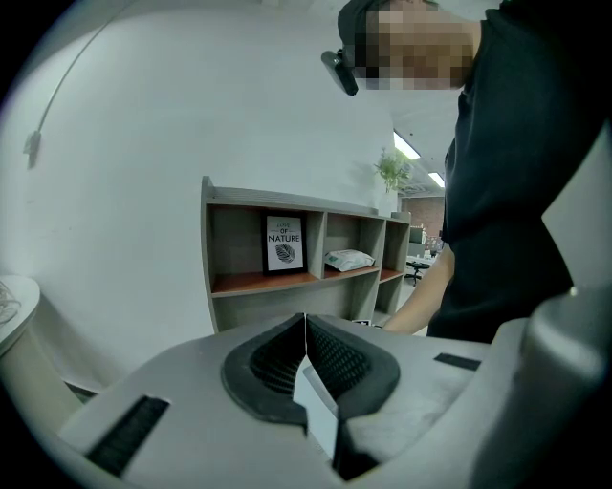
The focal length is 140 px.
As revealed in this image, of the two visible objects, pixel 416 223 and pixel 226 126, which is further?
pixel 416 223

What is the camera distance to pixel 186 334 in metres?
0.365

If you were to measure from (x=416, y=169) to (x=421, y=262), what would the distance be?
95.44 inches

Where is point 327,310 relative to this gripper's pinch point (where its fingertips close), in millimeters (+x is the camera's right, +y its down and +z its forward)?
(95, 265, 538)

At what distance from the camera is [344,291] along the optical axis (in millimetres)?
687

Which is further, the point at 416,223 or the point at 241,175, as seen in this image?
the point at 416,223

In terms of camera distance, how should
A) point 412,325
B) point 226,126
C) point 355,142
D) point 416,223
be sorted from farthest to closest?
1. point 416,223
2. point 355,142
3. point 226,126
4. point 412,325

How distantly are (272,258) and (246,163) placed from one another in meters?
0.309

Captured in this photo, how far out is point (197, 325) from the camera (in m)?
0.382

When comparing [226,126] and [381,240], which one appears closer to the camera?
[226,126]

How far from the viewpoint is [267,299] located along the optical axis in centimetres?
49.6

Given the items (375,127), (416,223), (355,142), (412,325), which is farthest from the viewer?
(416,223)

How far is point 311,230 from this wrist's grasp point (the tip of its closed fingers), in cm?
38.1

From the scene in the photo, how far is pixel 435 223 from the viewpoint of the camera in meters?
3.762

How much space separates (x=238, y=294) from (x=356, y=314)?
25.04 inches

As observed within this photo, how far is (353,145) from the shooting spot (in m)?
0.588

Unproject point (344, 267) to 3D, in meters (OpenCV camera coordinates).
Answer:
(0.142, 0.087, 0.513)

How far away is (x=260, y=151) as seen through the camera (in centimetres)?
41.1

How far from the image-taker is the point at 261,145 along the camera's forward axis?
0.409m

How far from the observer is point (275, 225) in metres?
0.459

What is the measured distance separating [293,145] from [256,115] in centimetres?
16.7

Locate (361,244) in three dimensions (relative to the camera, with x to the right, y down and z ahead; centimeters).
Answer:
(27.0, 0.0, 67.0)

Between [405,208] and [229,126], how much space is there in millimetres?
5772

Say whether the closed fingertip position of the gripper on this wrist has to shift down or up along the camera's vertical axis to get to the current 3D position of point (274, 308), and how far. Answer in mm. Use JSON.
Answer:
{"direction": "down", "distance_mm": 188}

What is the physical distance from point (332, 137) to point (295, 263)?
544 mm

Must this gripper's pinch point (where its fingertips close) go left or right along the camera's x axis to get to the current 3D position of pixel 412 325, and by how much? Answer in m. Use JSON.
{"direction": "right", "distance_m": 0.283}

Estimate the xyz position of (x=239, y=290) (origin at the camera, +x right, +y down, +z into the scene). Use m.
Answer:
(-0.161, 0.114, 0.326)
